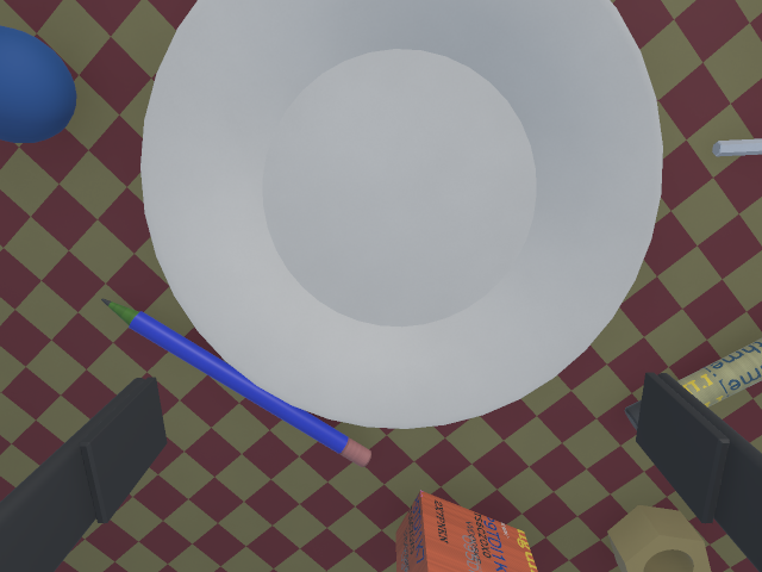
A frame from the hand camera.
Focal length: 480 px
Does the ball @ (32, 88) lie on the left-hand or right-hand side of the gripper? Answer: left
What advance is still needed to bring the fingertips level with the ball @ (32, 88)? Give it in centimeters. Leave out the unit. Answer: 8.4
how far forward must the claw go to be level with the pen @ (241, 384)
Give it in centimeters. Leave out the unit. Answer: 10.9
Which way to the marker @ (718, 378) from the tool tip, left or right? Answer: right
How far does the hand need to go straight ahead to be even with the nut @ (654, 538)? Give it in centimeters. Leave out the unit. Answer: 10.1
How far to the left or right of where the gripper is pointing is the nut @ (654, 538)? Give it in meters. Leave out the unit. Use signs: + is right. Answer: 0.126
